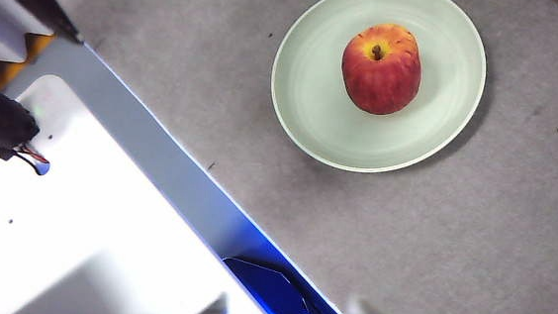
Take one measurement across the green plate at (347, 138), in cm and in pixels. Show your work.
Real size: about 19.8 cm
Edges: (272, 78), (485, 78)
Size in pixels = 485 - 272 = 213 px
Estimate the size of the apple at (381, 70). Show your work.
Real size: about 7.5 cm
Edges: (374, 26), (389, 113)
Size in pixels = sqrt((389 - 374)^2 + (113 - 26)^2) = 88 px
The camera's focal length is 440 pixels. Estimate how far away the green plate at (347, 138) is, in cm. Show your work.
Depth = focal length * real size / size in pixels = 440 * 19.8 / 213 = 40.9 cm
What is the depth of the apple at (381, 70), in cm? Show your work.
Depth = focal length * real size / size in pixels = 440 * 7.5 / 88 = 37.5 cm
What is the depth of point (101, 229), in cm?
45.9
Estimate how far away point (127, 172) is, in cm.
47.4
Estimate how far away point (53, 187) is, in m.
0.483
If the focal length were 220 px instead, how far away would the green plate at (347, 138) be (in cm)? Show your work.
Depth = focal length * real size / size in pixels = 220 * 19.8 / 213 = 20.5 cm
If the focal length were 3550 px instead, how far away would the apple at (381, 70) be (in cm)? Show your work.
Depth = focal length * real size / size in pixels = 3550 * 7.5 / 88 = 302.6 cm
